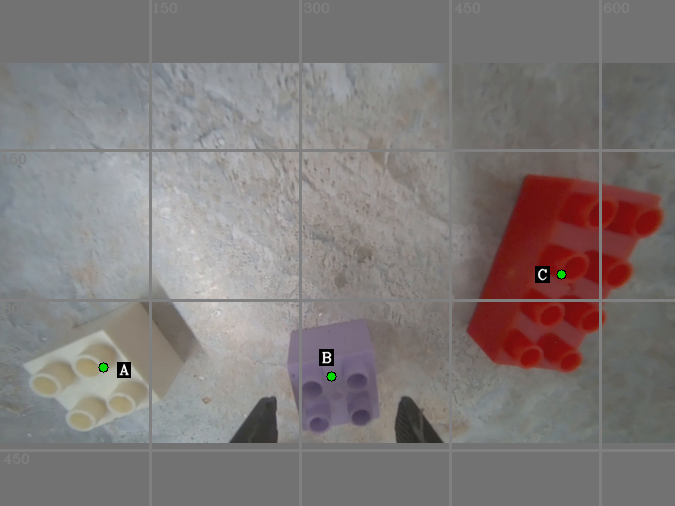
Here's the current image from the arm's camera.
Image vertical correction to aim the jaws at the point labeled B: up
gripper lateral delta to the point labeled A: left 0.076 m
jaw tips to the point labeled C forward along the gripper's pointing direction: 0.012 m
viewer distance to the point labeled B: 0.094 m
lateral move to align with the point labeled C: right 0.074 m
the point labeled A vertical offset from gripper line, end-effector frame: up 0.020 m
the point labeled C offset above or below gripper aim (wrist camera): up 0.045 m
